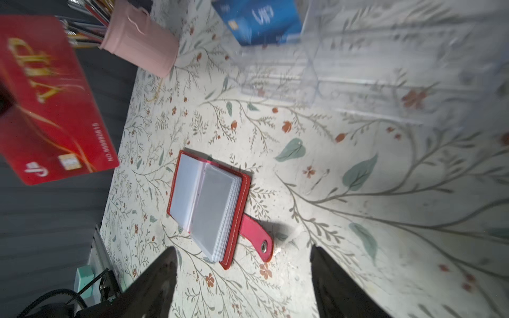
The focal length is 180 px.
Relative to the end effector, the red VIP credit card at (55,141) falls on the left.
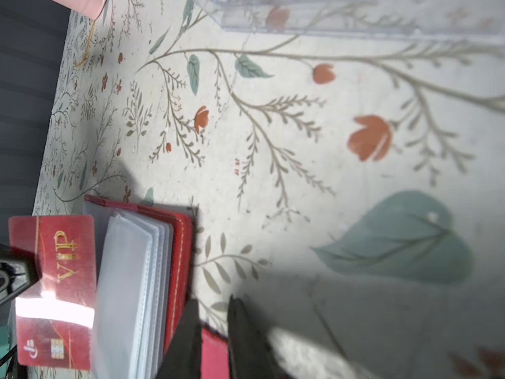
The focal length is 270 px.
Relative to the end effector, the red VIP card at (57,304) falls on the left.
